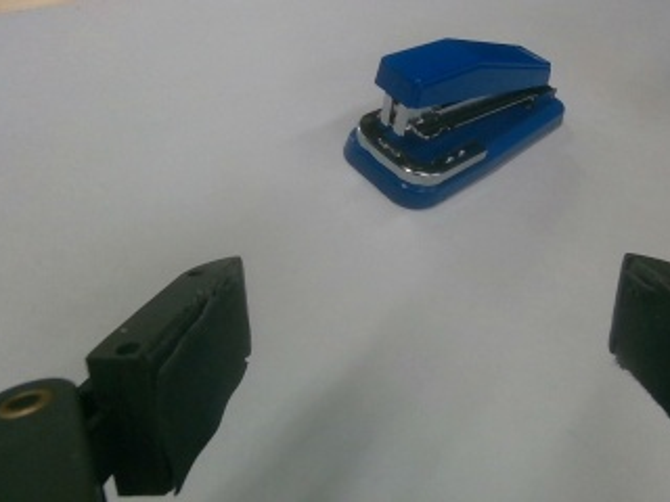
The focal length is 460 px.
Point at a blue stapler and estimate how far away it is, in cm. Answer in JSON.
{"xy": [413, 147], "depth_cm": 20.7}
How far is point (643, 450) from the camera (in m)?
0.148
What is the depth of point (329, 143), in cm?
22.8
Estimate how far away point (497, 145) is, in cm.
22.9
